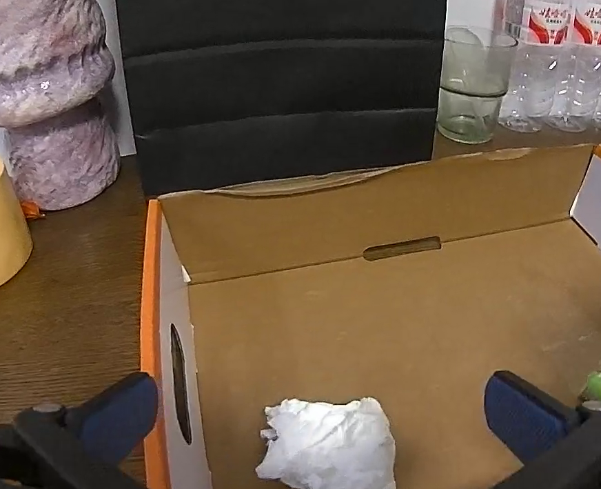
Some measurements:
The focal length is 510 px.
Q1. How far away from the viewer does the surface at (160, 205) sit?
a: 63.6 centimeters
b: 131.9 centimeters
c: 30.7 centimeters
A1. c

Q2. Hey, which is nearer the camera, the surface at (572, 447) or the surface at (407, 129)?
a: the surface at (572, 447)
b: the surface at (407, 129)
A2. a

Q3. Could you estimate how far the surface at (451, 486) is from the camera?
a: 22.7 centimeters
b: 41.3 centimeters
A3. a

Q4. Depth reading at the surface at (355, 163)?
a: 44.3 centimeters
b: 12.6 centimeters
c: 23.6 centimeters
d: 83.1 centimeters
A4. a

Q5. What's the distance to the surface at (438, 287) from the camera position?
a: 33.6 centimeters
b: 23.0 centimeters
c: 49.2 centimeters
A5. a

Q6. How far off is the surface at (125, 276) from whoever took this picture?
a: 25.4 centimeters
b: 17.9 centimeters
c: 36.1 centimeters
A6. c

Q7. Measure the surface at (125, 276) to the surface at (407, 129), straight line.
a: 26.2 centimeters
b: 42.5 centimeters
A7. a

